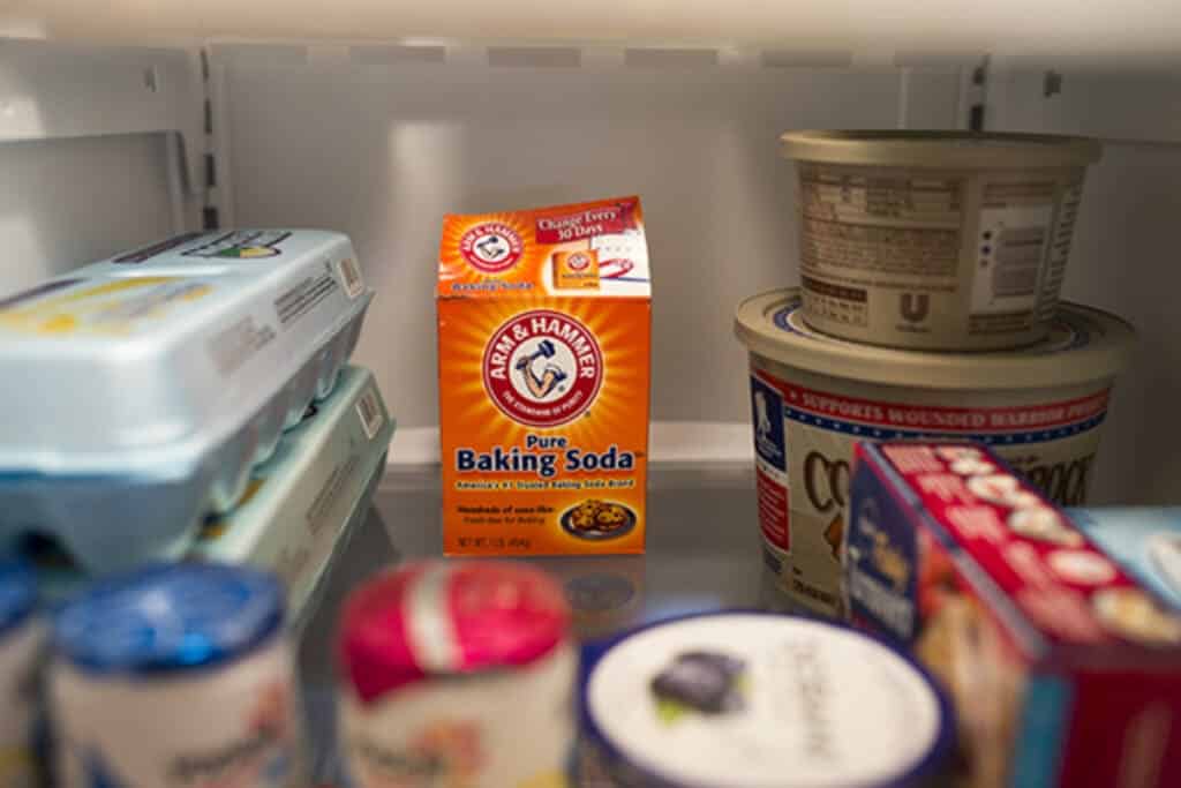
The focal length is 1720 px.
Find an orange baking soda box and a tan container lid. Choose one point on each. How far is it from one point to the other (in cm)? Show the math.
Orange baking soda box: at (546, 379), depth ~ 63.1 cm
Tan container lid: at (912, 368), depth ~ 57.5 cm
Difference across the image ~ 12.4 cm
Depth difference = 63.1 - 57.5 = 5.6 cm
Total distance = sqrt(difference across the image**2 + depth difference**2) = sqrt(12.4**2 + 5.6**2) = 13.6 cm
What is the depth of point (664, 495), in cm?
73.9
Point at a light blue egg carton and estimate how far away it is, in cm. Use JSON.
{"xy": [286, 500], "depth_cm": 55.6}
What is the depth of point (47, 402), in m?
0.476
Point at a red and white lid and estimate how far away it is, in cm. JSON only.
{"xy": [448, 624], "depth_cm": 43.1}
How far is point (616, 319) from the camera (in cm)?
62.5
